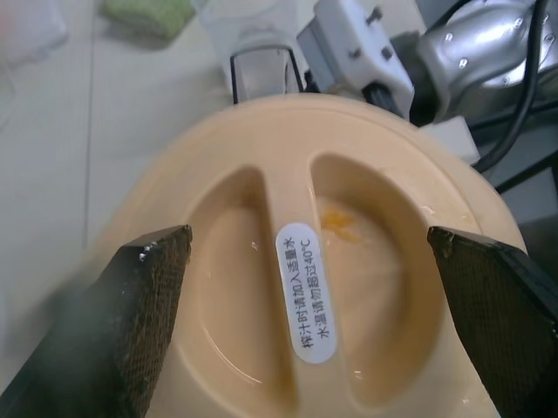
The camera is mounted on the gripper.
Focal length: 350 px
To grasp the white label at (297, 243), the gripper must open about 0.012 m.
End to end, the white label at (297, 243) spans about 0.038 m.
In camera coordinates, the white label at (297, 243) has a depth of 0.100 m.
